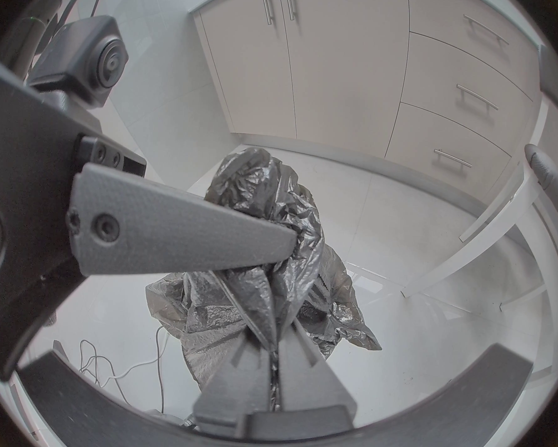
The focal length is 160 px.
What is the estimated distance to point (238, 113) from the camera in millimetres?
694

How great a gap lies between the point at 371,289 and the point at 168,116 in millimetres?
962

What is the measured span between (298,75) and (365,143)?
1.138 feet

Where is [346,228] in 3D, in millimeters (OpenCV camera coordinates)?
(222, 18, 513)

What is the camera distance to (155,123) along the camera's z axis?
0.480 meters

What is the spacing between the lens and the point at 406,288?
1.168ft

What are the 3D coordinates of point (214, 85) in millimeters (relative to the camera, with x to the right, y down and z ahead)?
(-310, -677, 605)

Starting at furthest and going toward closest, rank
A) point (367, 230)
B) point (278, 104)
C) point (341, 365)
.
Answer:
point (278, 104), point (367, 230), point (341, 365)

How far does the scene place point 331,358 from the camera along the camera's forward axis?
32.0cm

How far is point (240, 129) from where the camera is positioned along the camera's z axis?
0.771m

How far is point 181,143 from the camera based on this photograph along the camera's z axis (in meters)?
0.613

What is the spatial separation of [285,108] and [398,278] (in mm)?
727

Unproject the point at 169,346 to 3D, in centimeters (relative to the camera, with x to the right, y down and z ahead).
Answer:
(-30.5, 34.9, 32.8)

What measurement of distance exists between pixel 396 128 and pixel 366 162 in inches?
8.95

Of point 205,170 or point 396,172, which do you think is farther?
point 205,170

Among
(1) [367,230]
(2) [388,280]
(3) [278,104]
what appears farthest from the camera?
(3) [278,104]

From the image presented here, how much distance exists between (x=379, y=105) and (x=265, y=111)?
46.0 cm

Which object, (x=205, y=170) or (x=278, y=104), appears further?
(x=205, y=170)

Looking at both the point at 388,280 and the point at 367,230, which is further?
the point at 367,230

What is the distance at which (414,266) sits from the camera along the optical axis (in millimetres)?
403

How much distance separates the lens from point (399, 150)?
47.1 cm

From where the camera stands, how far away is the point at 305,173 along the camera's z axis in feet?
2.287

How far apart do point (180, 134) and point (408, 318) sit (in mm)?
1055
